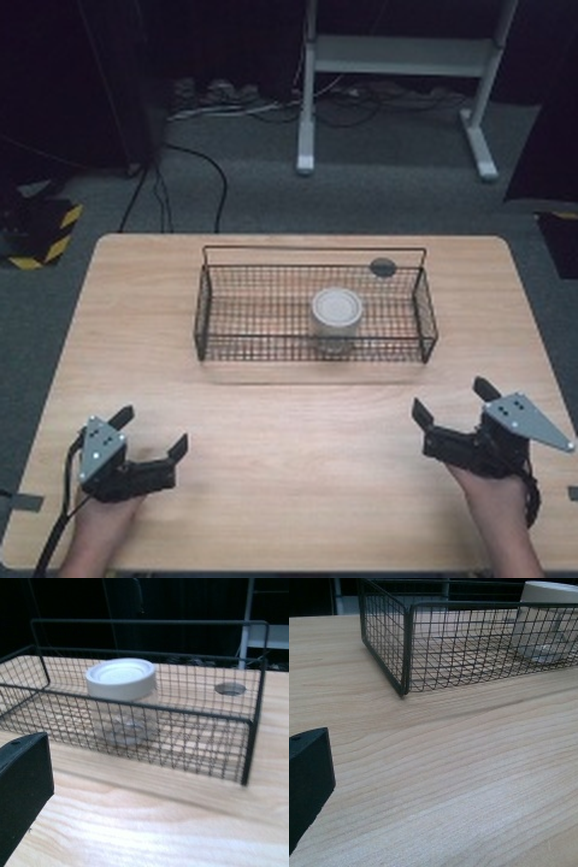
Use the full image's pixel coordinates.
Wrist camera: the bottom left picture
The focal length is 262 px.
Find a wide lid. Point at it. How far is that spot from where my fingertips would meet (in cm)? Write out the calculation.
Where the fingertips would meet: pixel (174, 742), depth ≈ 11.2 cm
Wide lid: pixel (121, 678), depth ≈ 28.7 cm
Ahead = object depth - fingertip depth = 28.7 - 11.2 = 17.5 cm
Right of the fingertips ≈ -4.4 cm
Down from the fingertips ≈ -5.7 cm
Total distance = √(ahead² + right² + down²) = √(17.5² + (-4.4)² + (-5.7)²) = 18.9 cm
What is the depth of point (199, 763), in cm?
28.2
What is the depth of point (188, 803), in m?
0.240
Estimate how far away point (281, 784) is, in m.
0.249
